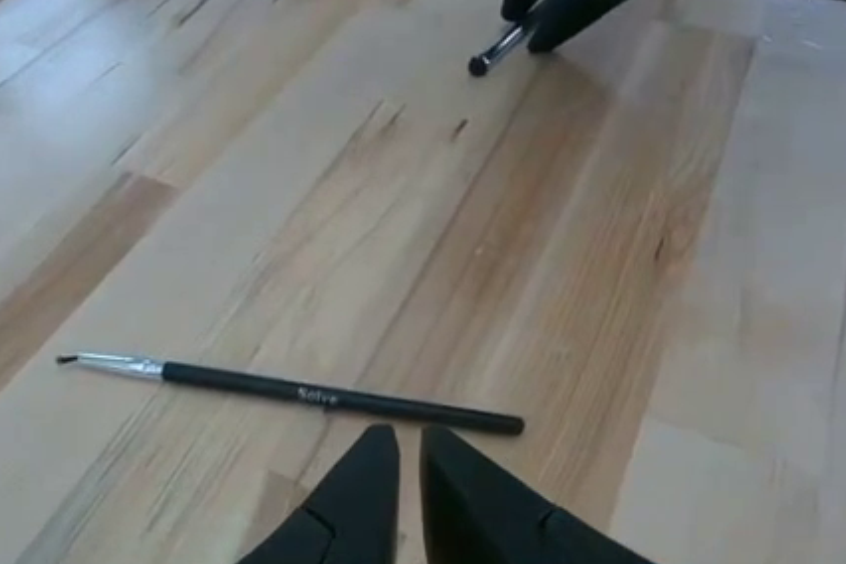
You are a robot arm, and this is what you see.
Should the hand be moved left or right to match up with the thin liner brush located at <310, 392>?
left
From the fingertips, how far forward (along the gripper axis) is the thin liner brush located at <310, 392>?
7.3 centimetres
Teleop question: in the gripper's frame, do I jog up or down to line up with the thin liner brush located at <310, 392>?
down
